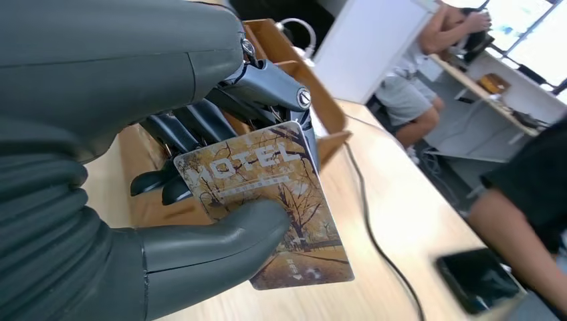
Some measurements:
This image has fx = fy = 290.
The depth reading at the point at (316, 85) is 27.8 cm.
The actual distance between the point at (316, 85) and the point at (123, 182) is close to 20.5 cm.
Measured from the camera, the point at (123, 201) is 26.0 cm away.
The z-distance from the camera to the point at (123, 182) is 27.2 cm.
